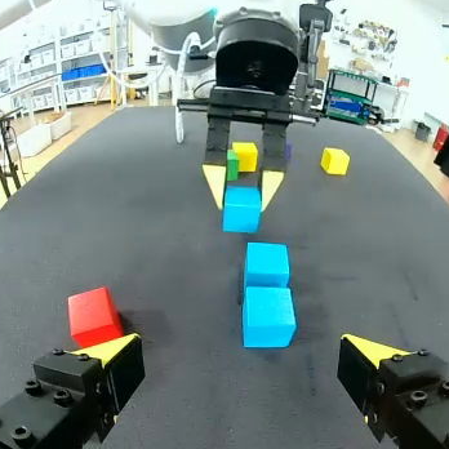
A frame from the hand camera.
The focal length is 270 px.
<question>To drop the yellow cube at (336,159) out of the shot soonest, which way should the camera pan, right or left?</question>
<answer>Left.</answer>
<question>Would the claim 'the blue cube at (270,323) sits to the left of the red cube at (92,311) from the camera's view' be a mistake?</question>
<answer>Yes.</answer>
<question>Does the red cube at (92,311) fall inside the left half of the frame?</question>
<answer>Yes.</answer>
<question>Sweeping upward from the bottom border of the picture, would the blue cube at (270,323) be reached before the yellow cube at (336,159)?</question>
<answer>Yes.</answer>
